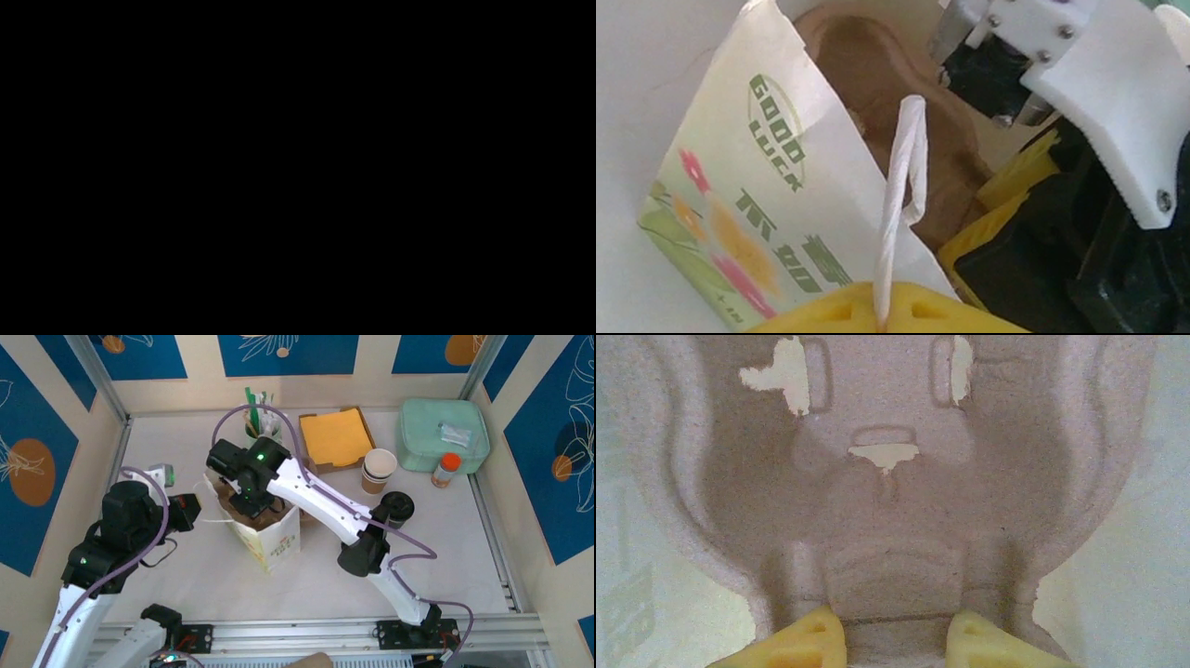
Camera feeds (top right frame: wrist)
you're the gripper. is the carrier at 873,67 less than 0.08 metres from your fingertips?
no
